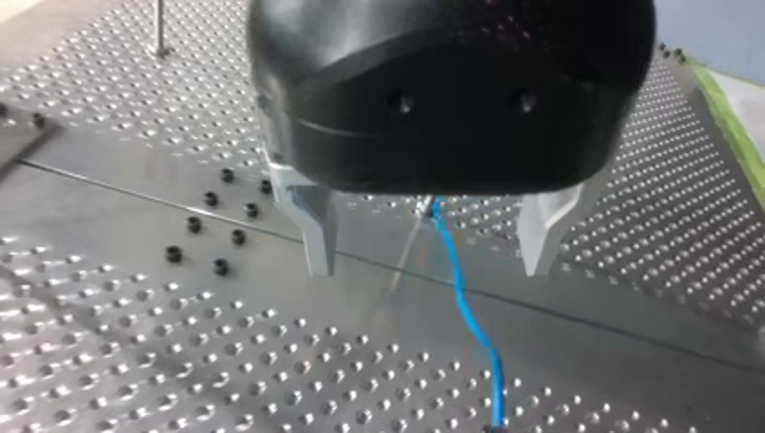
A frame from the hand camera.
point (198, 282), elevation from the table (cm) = 0.0
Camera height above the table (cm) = 27.5
